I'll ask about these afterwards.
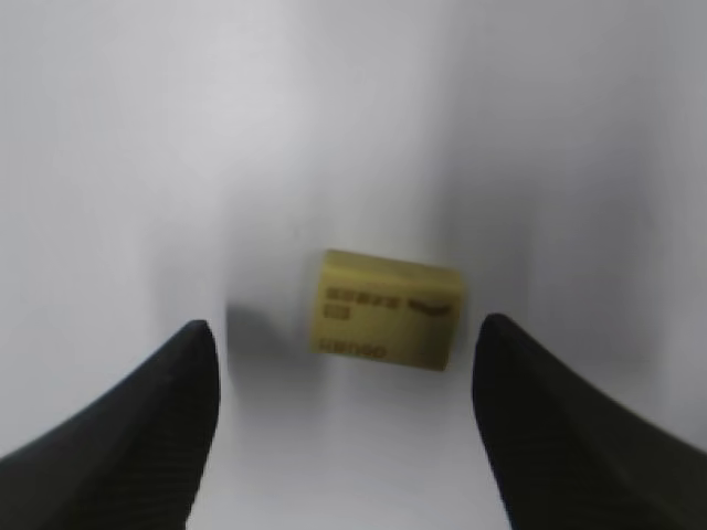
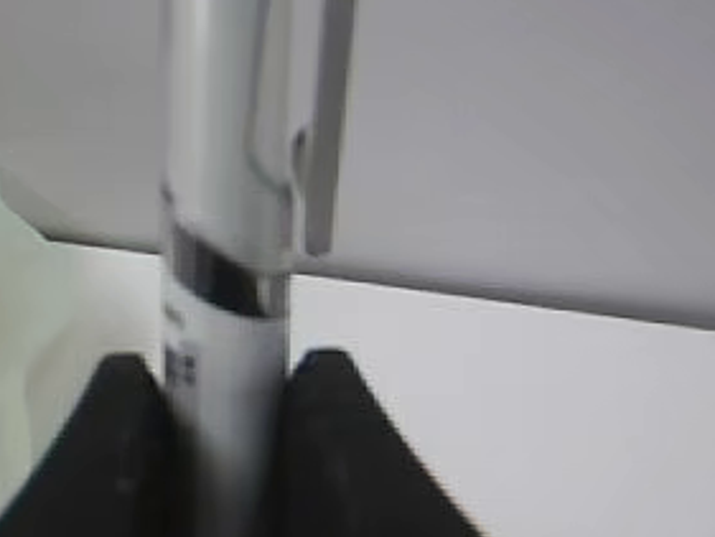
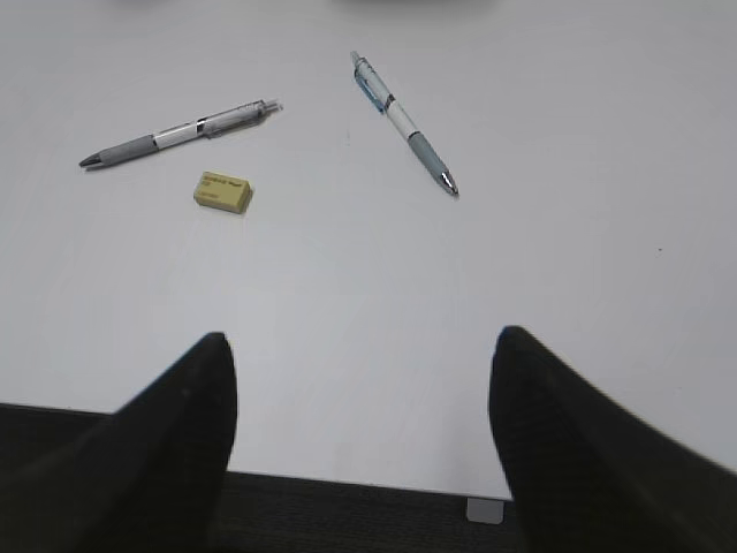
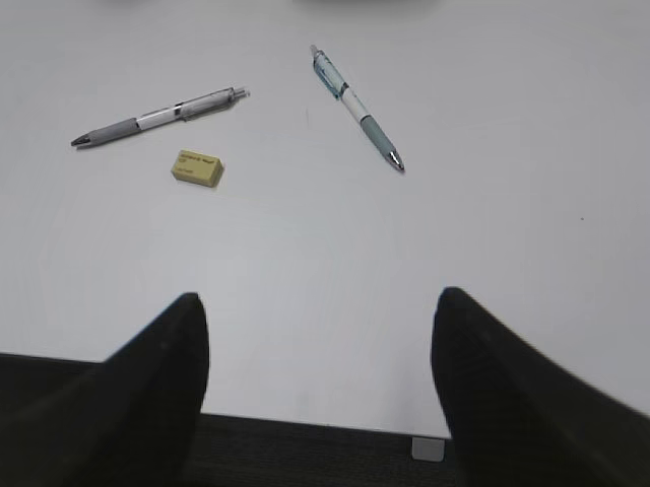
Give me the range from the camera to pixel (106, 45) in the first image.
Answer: 4.2 inches
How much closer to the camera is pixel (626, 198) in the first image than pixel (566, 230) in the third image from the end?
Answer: 10.8 inches
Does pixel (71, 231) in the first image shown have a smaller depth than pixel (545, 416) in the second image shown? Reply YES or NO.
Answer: YES
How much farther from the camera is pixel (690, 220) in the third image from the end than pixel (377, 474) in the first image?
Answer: 9.2 inches
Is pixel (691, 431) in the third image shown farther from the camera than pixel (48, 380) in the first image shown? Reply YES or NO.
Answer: YES
